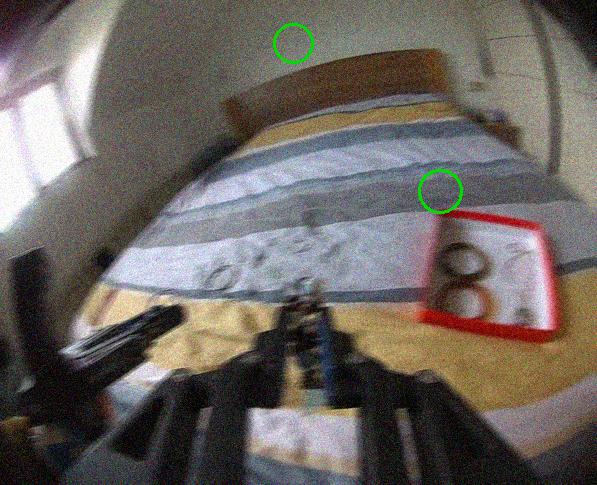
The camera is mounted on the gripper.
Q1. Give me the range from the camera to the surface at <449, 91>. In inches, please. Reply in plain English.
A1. It's 48 inches away.

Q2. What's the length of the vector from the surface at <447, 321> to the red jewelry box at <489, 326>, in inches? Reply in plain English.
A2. Roughly 2 inches in a straight line.

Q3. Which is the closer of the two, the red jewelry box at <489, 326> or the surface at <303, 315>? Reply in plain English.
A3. The surface at <303, 315>, it seems.

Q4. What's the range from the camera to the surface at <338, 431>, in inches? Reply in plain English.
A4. It's 8 inches away.

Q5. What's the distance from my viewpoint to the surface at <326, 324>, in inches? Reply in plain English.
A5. It's 4 inches away.

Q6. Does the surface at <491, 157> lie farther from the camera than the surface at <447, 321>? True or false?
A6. true

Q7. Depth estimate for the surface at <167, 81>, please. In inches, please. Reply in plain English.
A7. It's 57 inches away.

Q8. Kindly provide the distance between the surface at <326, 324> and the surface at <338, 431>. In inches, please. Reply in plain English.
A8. It's about 7 inches.

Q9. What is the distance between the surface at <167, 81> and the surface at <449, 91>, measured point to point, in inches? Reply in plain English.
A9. I'd say 99 inches.

